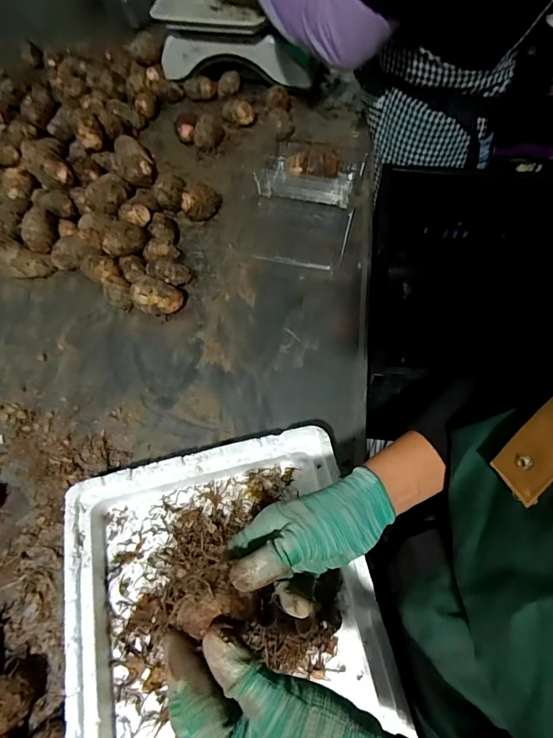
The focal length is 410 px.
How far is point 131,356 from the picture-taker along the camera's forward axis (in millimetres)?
603

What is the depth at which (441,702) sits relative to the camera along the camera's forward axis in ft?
0.952

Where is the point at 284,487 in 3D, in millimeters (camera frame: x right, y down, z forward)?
(11, 142, 464)

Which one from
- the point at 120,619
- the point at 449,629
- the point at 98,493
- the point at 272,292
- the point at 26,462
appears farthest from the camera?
the point at 272,292

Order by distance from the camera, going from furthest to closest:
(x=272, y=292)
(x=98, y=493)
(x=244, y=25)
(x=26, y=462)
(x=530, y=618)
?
(x=244, y=25), (x=272, y=292), (x=26, y=462), (x=98, y=493), (x=530, y=618)

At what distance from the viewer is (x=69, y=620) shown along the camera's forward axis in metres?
0.389

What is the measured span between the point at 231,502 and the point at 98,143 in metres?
0.630

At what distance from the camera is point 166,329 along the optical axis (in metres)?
0.617

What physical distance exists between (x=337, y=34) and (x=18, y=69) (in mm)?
737

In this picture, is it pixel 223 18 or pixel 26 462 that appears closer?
pixel 26 462

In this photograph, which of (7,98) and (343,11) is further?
(7,98)

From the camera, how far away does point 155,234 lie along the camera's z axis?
0.667 meters

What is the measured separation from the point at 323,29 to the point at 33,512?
69.2cm

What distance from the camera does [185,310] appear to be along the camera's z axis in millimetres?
629

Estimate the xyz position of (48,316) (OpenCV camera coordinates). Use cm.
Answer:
(-32.9, -6.6, 64.8)

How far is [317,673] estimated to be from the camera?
0.364 m

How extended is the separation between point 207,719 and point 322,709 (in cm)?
6.4

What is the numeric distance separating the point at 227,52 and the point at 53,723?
1.008m

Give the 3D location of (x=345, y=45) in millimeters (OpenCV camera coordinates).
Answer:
(91, -396, 578)

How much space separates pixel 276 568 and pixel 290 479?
207mm

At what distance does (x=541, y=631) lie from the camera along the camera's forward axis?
17.8cm

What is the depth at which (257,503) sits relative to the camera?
0.458 m

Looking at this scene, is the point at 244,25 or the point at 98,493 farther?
the point at 244,25
